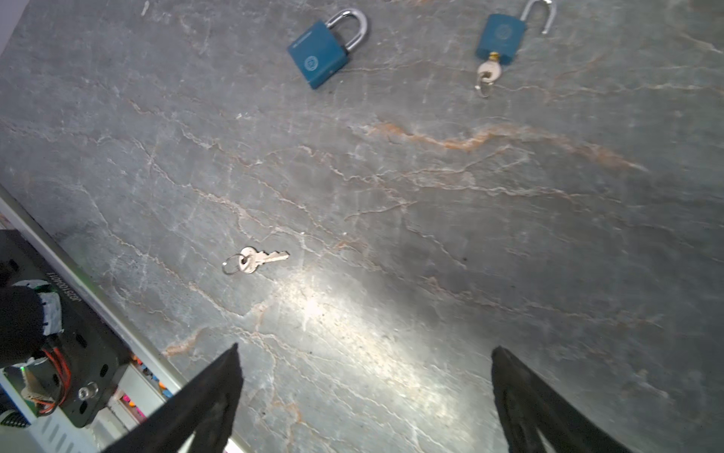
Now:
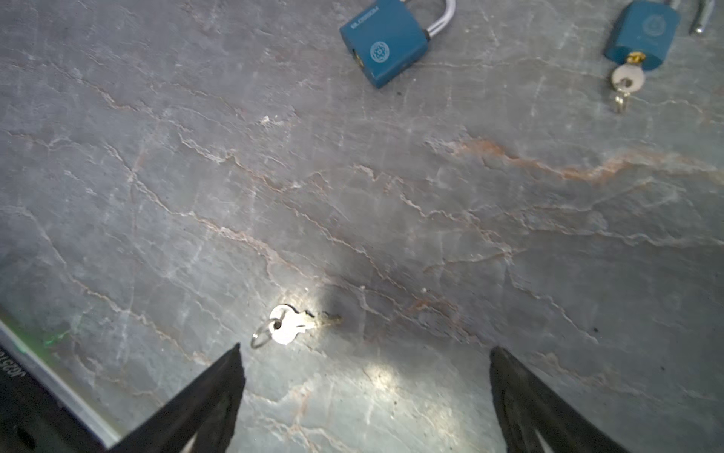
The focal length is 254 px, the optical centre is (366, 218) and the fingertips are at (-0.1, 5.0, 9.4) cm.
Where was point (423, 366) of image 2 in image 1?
[343, 288]
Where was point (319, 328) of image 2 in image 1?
[272, 263]
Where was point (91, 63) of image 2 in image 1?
[125, 82]
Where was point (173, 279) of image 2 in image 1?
[176, 232]
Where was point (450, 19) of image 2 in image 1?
[363, 36]
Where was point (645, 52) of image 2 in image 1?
[499, 51]
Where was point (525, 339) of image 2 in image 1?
[414, 267]
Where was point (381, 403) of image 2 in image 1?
[313, 315]
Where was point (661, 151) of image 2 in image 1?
[517, 125]
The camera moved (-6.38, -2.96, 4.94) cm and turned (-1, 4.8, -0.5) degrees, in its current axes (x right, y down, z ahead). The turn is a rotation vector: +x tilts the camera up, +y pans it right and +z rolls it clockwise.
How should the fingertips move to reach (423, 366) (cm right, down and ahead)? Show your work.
In image 1: (343, 288)
Lens distortion: small
Corrected for the turn = (343, 288) rotated by (1, -4.8, 0.5) degrees = (321, 284)
Parallax in x = 321 - 423 = -102 px
Pixels from centre = 321 - 366 = -45 px
Depth = (focal length * move right - pixels from centre * move ahead) / parallax = (254 * (-6.38) - (-45) * 4.94) / (-102) = (-1620.52 - (-222.3)) / (-102) = -1398.22 / (-102) = 13.7 cm
Right of the camera ≈ 3.1 cm
Down from the camera ≈ 7.5 cm
From the fingertips = (right, down, depth) - fingertips = (3.1, 7.5, 13.7) - (-0.1, 5.0, 9.4) = (3.2, 2.5, 4.3) cm
If I closed now, would that point be between the fingertips? no
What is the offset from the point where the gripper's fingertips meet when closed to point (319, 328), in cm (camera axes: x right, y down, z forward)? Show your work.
In image 1: (272, 263)
Lens distortion: small
Corrected for the turn = (272, 263) rotated by (1, -4.8, 0.5) degrees = (247, 259)
Parallax in x = 247 - 319 = -72 px
Pixels from centre = 247 - 366 = -119 px
Depth = (focal length * move right - pixels from centre * move ahead) / parallax = (254 * (-6.38) - (-119) * 4.94) / (-72) = (-1620.52 - (-587.86)) / (-72) = -1032.66 / (-72) = 14.3 cm
Right of the camera ≈ -2.7 cm
Down from the camera ≈ 5.8 cm
From the fingertips = (right, down, depth) - fingertips = (-2.7, 5.8, 14.3) - (-0.1, 5.0, 9.4) = (-2.6, 0.8, 4.9) cm
If I closed now, would that point be between the fingertips? no
